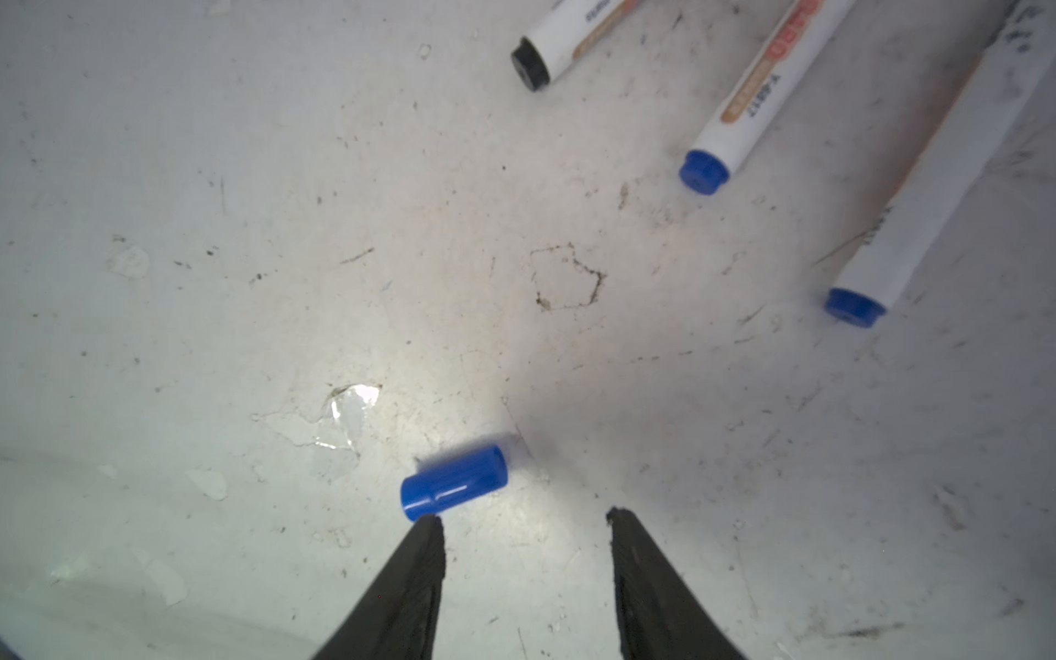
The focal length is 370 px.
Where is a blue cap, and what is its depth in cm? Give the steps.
Location: (449, 484)
Opposite edges: (402, 503), (504, 462)
Size in pixels = √((504 − 402)² + (503 − 462)²) = 110 px
Real size ≈ 3.6 cm
Depth = focal length × real size / size in pixels = 370 × 3.6 / 110 = 12.1 cm
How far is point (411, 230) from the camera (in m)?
0.126
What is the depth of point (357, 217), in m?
0.128
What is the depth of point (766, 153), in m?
0.112
